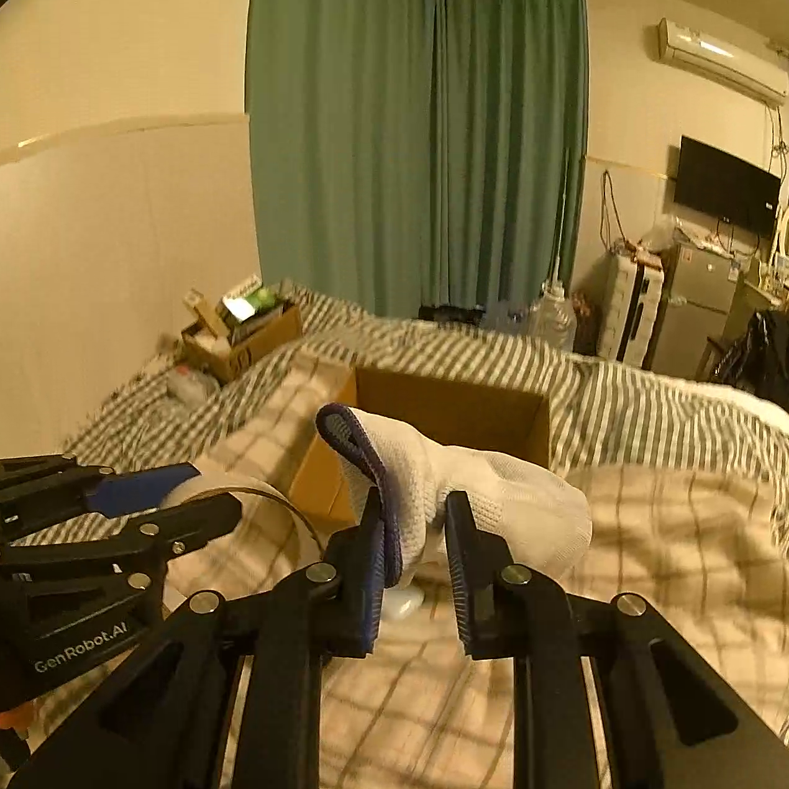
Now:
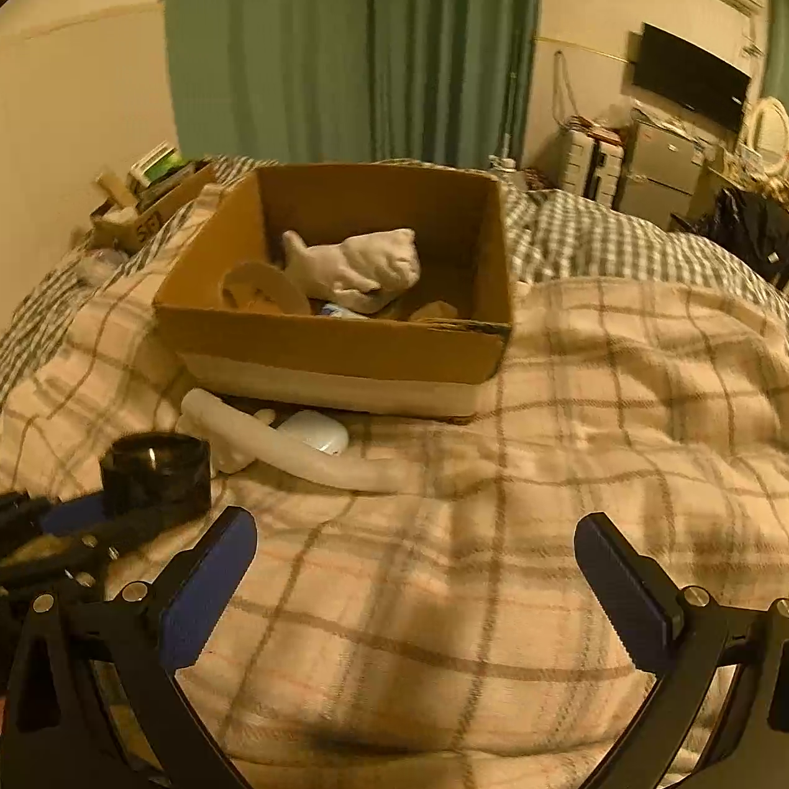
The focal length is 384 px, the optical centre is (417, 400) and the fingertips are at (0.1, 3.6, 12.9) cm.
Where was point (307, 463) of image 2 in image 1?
[396, 620]
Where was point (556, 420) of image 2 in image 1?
[571, 590]
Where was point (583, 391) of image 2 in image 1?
[595, 569]
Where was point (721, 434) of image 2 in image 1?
[695, 600]
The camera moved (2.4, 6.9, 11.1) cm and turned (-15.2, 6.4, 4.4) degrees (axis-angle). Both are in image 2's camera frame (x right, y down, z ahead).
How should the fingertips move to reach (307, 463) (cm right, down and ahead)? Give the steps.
In image 1: (396, 620)
Lens distortion: too large to triangulate
Depth by eye ≈ 21.6 cm
Right of the camera ≈ -6.5 cm
Down from the camera ≈ 3.7 cm
From the fingertips = (right, down, depth) - fingertips = (-6.5, 3.7, 21.6) - (0.1, 3.6, 12.9) = (-6.6, 0.1, 8.7) cm
Would the fingertips close on that exact spot? no
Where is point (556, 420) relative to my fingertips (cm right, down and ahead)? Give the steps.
In image 1: (571, 590)
Lens distortion: too large to triangulate
Depth by eye ≈ 25.9 cm
Right of the camera ≈ 9.8 cm
Down from the camera ≈ 1.4 cm
From the fingertips = (right, down, depth) - fingertips = (9.8, 1.4, 25.9) - (0.1, 3.6, 12.9) = (9.7, -2.2, 13.0) cm
Would the fingertips close on that exact spot? no
